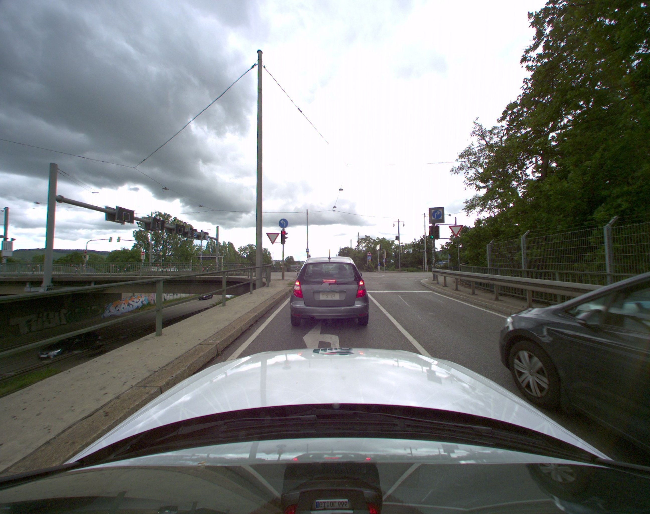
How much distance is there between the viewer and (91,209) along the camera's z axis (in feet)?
64.4

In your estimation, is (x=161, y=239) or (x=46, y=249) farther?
(x=161, y=239)

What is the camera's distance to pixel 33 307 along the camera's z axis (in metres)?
27.7

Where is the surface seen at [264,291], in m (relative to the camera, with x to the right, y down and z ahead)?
(-2.60, 1.43, 9.77)

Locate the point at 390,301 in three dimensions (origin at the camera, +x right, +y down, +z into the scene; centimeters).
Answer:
(210, 157, 845)

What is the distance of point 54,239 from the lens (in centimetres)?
1690

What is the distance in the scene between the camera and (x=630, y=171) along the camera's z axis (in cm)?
749

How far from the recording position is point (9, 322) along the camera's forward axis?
83.4 ft

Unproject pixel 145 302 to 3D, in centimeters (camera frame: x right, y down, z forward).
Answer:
(-3459, 873, 4572)

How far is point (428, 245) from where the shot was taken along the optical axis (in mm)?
48517

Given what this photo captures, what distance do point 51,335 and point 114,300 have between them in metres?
11.4

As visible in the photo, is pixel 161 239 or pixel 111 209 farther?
pixel 161 239

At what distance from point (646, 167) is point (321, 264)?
30.7ft

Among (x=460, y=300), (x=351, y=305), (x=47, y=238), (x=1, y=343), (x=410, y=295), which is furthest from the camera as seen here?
(x=1, y=343)

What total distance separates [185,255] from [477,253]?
82.8 metres

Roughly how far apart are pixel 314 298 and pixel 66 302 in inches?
1676

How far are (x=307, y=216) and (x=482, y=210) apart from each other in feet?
108

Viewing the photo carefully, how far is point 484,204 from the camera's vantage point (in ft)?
58.0

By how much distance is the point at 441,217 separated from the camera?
15211 millimetres

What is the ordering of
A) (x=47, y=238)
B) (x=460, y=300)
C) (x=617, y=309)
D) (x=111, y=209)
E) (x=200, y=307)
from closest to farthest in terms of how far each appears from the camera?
(x=617, y=309) → (x=460, y=300) → (x=47, y=238) → (x=111, y=209) → (x=200, y=307)

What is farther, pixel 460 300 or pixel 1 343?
pixel 1 343

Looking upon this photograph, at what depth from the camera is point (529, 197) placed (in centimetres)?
1010

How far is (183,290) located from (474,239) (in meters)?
21.1
